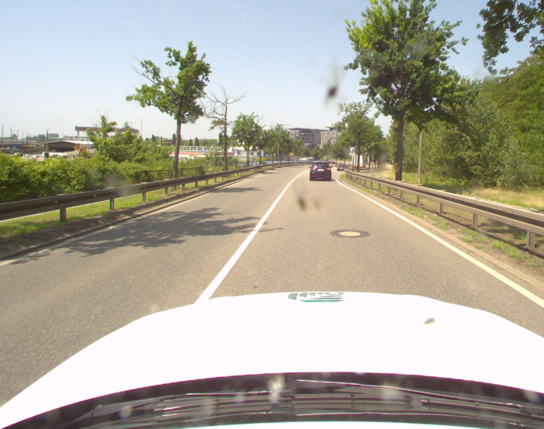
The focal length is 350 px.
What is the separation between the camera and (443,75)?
13.5 metres

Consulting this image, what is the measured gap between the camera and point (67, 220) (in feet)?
29.6

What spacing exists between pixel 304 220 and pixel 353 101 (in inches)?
814

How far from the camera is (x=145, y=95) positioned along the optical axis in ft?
50.4

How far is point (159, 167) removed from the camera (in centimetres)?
2527

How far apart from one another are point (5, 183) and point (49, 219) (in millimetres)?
4384

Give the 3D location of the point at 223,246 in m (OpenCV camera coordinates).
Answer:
(-0.85, 0.54, 6.65)

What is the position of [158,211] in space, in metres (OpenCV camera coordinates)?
(-3.45, -0.16, 11.44)

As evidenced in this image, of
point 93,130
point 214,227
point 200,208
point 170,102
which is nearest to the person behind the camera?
point 214,227

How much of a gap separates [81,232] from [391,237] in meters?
6.49

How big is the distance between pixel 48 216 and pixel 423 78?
45.4 ft

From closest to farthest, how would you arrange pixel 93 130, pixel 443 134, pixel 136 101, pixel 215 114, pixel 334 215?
pixel 334 215 → pixel 136 101 → pixel 443 134 → pixel 93 130 → pixel 215 114

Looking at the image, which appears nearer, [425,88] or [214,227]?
[214,227]

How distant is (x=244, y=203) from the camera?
13094mm

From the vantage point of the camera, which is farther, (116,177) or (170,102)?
(116,177)

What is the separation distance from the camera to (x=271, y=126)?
76.2m

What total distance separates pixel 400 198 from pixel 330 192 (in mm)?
4502

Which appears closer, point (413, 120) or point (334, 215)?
point (334, 215)

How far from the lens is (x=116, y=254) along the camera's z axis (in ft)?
20.9

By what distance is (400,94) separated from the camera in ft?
47.5

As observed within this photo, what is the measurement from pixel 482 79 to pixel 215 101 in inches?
1892

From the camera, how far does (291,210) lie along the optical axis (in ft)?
36.4

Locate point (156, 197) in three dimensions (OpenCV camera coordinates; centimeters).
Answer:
(-446, -73, 1442)
